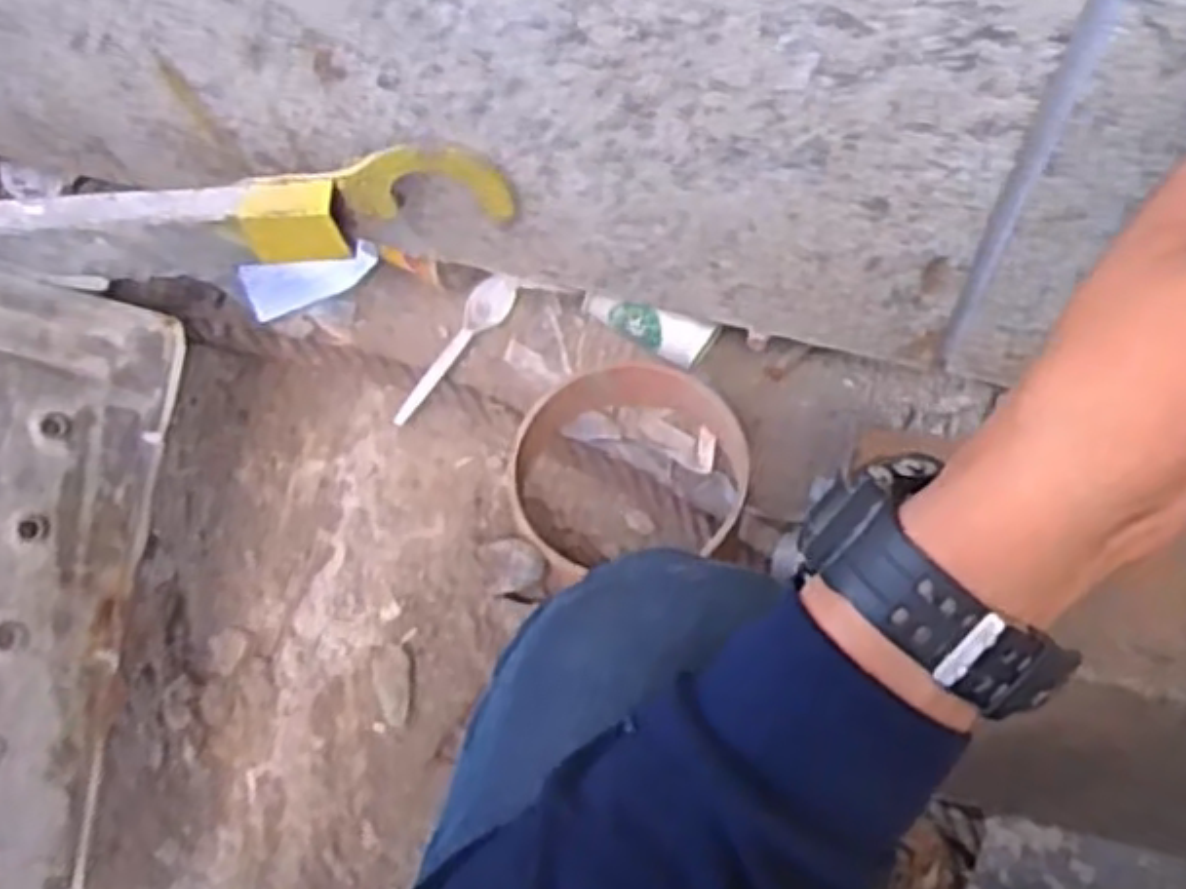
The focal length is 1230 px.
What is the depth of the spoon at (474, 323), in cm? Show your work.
Edges: (518, 283), (394, 417)
Actual size across the view ≈ 13.6 cm
Size in pixels = √((518 − 394)² + (417 − 283)²) = 183 px
Distance from the camera = focal length × actual size ÷ size in pixels = 1230 × 13.6 ÷ 183 = 91.4 cm
